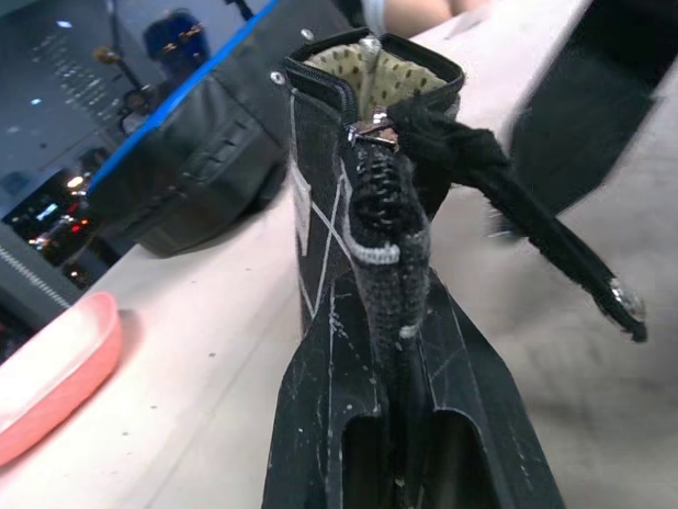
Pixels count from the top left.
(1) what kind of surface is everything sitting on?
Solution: It's a pale, whitish tabletop with a few small dark specks.
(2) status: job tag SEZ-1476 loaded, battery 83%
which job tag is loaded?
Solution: SEZ-1476
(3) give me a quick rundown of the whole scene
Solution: A black zippered case with a spotted, pale yellowish lining stands upright near the middle, with the black gripper in front of it. Behind it is a black bag with blue trim, and a pink dish-like item is at the left edge. The upper left background is dark with some small lights.
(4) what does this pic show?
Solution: A wrist-camera view of a gripper at a partly open black zippered case on a pale table, with a larger dark bag and a pink dish-like item nearby.
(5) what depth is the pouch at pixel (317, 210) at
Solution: 5.1in
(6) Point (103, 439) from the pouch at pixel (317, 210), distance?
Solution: 8.8in
